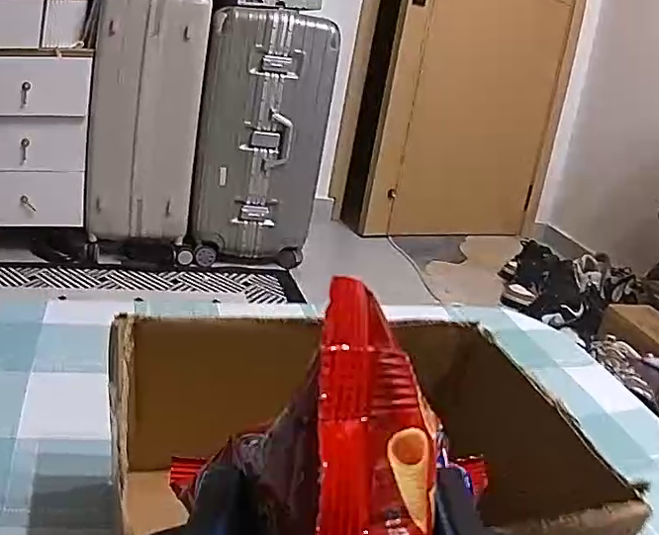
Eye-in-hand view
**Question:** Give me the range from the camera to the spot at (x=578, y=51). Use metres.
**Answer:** 3.018 metres

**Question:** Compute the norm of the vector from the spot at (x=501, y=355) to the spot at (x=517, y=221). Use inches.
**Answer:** 122.4 inches

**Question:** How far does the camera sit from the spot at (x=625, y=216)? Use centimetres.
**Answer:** 275.9 centimetres

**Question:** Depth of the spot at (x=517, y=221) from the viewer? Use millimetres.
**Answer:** 3321 millimetres

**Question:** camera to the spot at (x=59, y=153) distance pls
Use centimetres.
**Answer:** 190.1 centimetres

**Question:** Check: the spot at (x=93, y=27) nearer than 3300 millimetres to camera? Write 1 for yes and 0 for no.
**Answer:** 1

